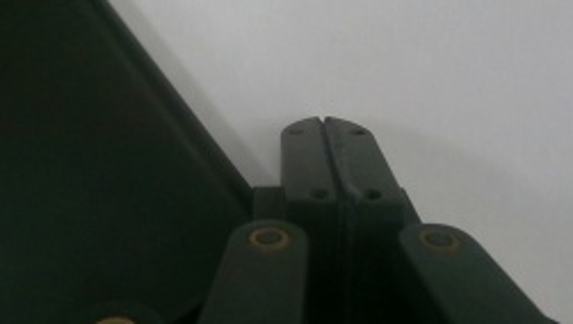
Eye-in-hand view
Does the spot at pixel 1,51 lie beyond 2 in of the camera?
yes
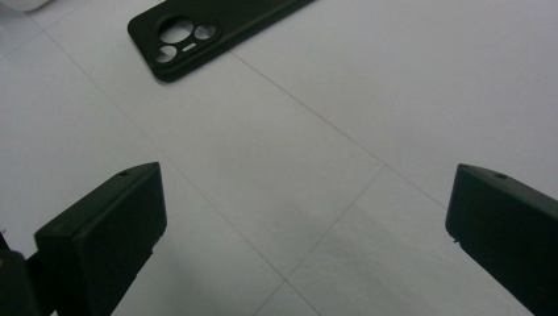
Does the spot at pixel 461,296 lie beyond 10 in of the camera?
no
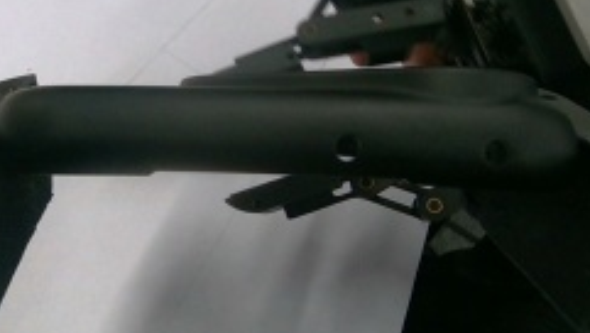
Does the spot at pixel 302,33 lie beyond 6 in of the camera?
yes
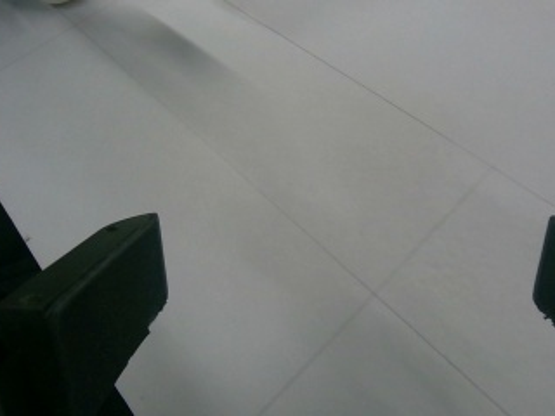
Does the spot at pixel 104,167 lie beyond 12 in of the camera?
no
